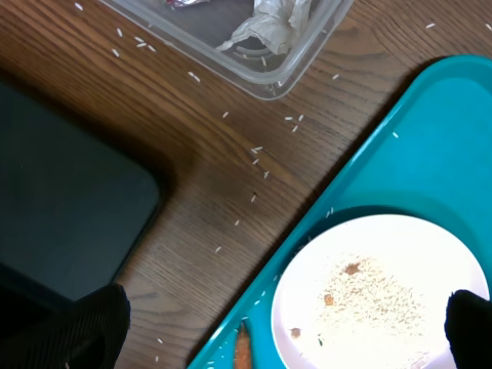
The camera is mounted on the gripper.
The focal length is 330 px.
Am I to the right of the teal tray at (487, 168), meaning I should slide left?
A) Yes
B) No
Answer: B) No
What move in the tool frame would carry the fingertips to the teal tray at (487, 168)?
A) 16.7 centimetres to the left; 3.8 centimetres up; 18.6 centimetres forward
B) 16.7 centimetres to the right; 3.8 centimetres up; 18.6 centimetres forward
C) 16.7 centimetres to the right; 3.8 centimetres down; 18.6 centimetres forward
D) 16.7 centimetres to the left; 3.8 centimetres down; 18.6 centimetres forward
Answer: C) 16.7 centimetres to the right; 3.8 centimetres down; 18.6 centimetres forward
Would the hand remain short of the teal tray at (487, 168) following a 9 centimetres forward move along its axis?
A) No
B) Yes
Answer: B) Yes
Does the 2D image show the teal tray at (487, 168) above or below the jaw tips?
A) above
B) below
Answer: A) above
